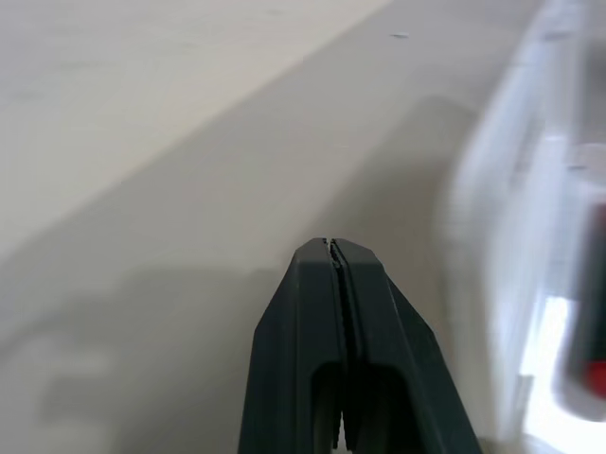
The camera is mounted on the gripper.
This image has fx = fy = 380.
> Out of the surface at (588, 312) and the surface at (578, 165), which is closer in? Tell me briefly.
It's the surface at (588, 312).
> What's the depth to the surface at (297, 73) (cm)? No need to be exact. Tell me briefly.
I'd estimate 28 cm.
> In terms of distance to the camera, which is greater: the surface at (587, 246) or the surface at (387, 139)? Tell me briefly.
The surface at (387, 139), it's more distant.
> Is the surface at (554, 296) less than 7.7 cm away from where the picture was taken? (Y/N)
N.
